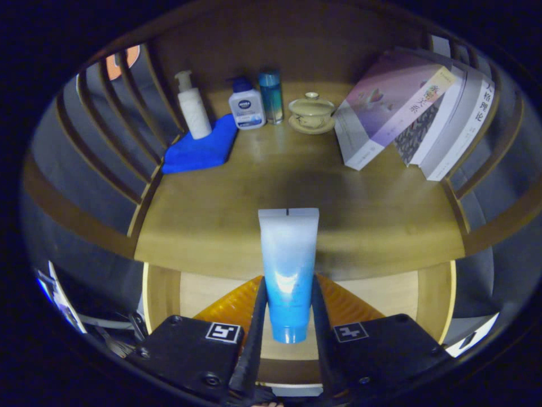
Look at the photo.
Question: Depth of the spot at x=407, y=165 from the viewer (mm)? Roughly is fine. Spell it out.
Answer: two hundred forty millimetres

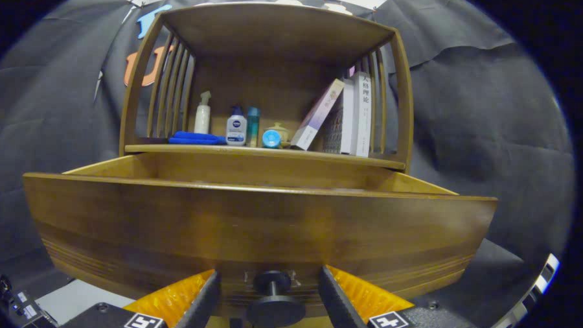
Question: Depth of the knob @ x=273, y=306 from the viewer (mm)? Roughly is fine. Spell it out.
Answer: ninety-five millimetres

